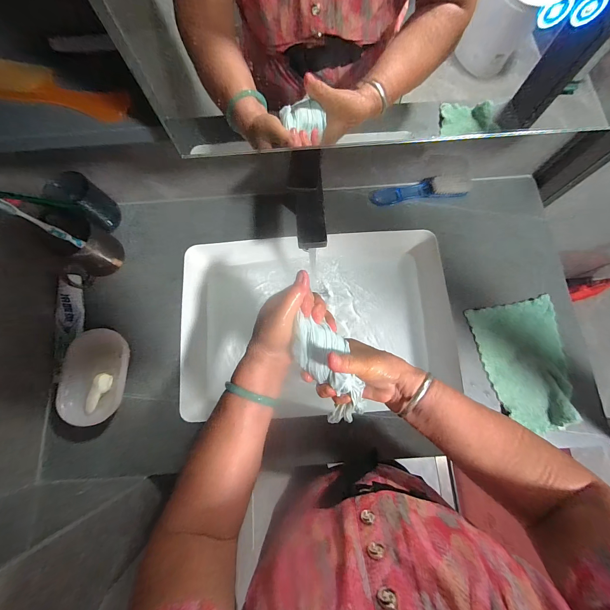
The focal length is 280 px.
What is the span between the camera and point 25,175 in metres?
0.478

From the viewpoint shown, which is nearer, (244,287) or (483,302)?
(483,302)

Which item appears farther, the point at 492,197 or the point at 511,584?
the point at 492,197

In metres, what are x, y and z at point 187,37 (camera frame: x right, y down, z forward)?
(-0.211, -0.483, 0.510)

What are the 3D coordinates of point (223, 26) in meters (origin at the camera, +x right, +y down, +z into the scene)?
(-0.143, -0.492, 0.499)

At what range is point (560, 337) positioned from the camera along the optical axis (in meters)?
0.495

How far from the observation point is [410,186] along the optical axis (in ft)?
1.877

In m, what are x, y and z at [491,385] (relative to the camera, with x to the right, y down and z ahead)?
(0.315, 0.136, 0.477)

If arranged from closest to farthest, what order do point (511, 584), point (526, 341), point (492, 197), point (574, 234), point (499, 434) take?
point (511, 584)
point (499, 434)
point (526, 341)
point (492, 197)
point (574, 234)

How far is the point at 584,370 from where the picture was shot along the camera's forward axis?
18.84 inches

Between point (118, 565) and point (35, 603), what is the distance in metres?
0.118

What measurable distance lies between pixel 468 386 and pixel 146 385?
22.94 inches

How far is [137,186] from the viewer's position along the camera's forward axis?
553 millimetres

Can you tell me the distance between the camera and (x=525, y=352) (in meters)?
0.483

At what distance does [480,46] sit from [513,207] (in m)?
1.609

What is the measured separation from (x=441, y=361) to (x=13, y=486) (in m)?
0.723

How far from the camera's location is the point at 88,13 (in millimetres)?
415

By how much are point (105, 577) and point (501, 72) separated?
2.422 m

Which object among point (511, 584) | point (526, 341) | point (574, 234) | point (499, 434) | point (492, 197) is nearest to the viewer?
point (511, 584)

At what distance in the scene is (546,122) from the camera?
64.44 inches

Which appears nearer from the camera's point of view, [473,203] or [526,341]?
[526,341]

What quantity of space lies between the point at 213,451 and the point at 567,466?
15.20 inches

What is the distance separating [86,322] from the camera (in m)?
0.540
